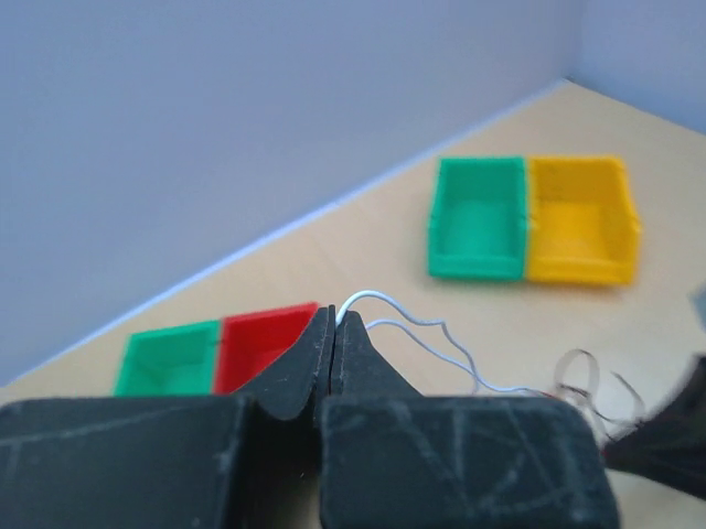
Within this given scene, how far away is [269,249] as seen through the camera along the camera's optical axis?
0.69 metres

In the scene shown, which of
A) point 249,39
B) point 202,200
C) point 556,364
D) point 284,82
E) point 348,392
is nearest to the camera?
point 348,392

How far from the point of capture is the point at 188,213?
0.61m

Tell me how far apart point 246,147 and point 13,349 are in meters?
0.44

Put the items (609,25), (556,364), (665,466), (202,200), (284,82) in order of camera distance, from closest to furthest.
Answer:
(665,466) < (556,364) < (284,82) < (202,200) < (609,25)

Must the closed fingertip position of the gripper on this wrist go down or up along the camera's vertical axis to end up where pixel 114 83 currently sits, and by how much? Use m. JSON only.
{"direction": "up", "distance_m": 0.223}

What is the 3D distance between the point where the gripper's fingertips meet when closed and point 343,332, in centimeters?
3.2

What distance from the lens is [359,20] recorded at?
569mm

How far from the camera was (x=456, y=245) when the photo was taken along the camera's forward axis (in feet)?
2.03

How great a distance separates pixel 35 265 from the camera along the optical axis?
0.55 m

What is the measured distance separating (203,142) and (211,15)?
14.9cm

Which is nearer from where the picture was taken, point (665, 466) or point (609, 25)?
point (665, 466)

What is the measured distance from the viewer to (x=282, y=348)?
552 millimetres

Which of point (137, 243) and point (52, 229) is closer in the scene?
point (52, 229)

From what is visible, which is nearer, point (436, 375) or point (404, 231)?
point (436, 375)

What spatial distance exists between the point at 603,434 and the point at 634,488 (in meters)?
0.05

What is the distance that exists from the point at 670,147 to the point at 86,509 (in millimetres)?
844

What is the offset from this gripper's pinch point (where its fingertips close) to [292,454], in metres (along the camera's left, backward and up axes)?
(0.002, 0.099, -0.005)

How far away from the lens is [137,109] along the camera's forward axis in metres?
0.50

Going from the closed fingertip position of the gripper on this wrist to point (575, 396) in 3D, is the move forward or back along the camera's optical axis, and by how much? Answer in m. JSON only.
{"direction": "forward", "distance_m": 0.308}

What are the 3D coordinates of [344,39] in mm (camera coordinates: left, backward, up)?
(15, -575, 311)

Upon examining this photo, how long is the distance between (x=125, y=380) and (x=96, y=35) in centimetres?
37.1

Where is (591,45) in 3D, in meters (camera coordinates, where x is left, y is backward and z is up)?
(-0.437, -0.792, 0.418)

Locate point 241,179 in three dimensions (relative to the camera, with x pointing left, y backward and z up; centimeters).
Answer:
(16.7, -62.4, 13.3)

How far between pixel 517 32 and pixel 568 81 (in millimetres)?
195

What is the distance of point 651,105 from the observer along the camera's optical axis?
749 mm

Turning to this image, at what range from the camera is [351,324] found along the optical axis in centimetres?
12.5
